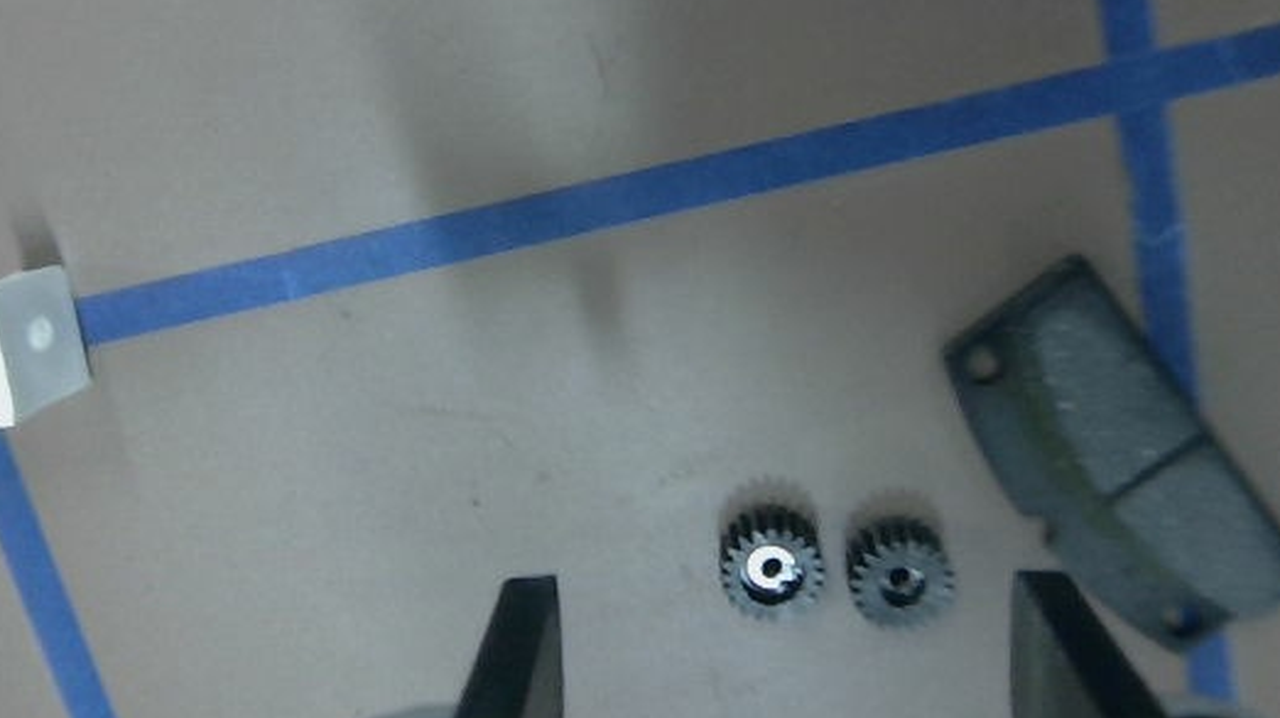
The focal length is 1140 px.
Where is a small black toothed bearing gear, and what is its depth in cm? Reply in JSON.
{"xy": [773, 569], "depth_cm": 23.9}
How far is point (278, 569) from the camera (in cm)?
23.9
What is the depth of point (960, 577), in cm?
24.4
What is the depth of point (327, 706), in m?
0.246
